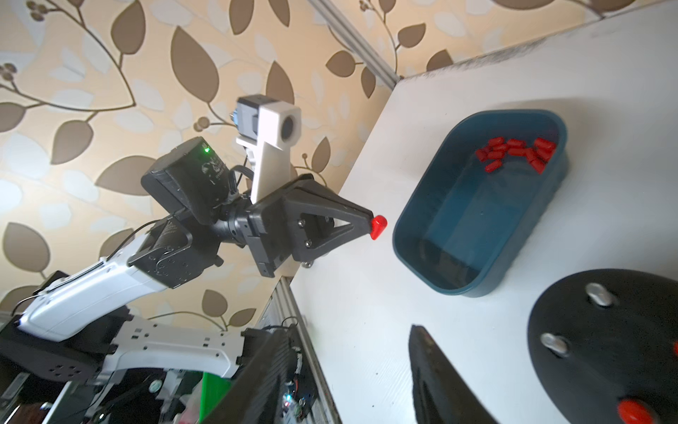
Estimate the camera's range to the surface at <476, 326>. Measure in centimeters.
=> 31.0
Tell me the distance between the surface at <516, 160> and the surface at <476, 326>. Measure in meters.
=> 0.230
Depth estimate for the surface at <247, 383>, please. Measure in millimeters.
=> 69
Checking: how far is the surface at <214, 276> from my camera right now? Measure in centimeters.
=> 73.9
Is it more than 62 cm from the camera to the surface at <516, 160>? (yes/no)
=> no
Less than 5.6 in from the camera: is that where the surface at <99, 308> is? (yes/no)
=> no
